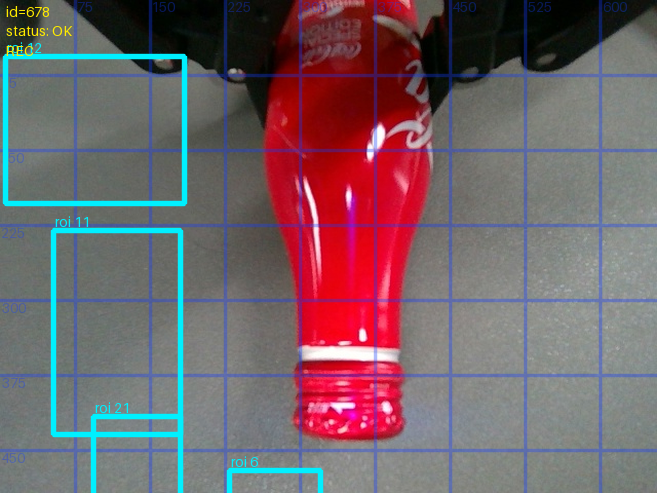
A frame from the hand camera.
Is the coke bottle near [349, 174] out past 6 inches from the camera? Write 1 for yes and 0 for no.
0
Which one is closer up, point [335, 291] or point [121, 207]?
Point [335, 291]
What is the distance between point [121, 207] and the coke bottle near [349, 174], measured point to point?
3.8 inches
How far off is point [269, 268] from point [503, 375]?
3.3 inches
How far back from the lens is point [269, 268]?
5.5 inches
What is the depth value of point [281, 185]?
4.3 inches
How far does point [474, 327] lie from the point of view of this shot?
5.1 inches
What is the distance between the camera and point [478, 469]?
4.6 inches
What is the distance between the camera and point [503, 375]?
4.9 inches
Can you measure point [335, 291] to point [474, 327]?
2.2 inches
